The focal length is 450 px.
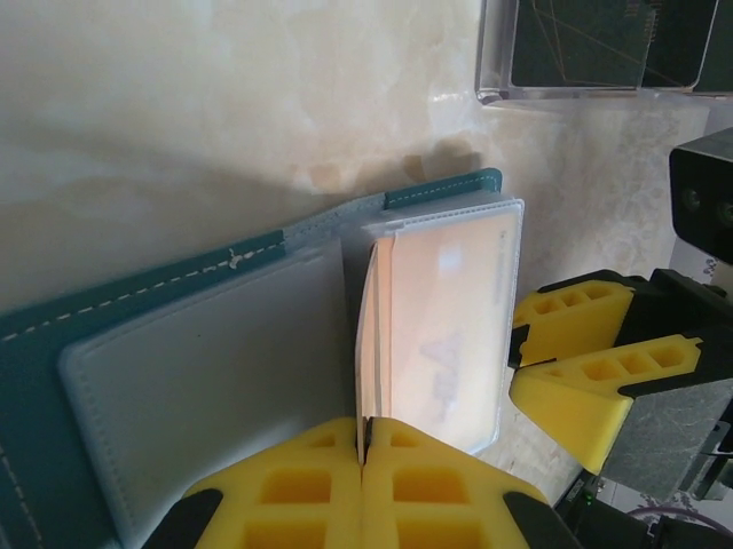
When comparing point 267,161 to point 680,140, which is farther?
point 680,140

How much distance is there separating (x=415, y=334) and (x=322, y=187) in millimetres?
49

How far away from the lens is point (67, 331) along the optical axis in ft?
0.247

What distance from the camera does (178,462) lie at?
0.308ft

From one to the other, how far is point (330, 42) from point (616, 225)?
309mm

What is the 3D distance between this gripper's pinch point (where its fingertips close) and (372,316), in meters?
0.034

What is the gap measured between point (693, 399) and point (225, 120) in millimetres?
162

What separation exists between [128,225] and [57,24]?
3.2cm

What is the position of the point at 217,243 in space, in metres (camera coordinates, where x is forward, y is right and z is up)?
(0.094, -0.030, 0.007)

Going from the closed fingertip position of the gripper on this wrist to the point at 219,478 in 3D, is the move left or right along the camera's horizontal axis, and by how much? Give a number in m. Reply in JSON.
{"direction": "left", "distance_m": 0.022}

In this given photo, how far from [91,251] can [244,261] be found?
30 millimetres

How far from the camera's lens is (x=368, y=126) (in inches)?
4.70

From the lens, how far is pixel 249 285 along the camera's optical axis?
0.097 metres

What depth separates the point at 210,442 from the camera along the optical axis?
9.8 cm

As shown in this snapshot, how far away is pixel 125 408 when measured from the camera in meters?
0.083

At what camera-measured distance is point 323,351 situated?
11.8 cm

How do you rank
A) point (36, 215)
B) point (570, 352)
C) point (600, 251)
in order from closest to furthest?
point (36, 215) < point (570, 352) < point (600, 251)

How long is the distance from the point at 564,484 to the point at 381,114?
1.369ft

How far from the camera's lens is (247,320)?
0.099 meters

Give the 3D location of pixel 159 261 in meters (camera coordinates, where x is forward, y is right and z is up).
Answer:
(0.086, -0.038, 0.003)

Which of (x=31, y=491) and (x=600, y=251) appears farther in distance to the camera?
(x=600, y=251)

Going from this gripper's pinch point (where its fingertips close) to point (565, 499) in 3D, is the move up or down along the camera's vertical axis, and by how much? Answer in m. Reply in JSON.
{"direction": "down", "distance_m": 0.177}

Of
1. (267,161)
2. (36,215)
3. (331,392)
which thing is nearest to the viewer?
(36,215)

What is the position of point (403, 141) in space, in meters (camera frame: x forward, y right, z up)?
(0.132, 0.013, 0.040)

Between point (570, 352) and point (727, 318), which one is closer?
point (727, 318)

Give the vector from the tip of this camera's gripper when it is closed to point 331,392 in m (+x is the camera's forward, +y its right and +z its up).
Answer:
(0.030, -0.008, 0.003)

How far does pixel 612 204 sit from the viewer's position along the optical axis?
31.6 centimetres
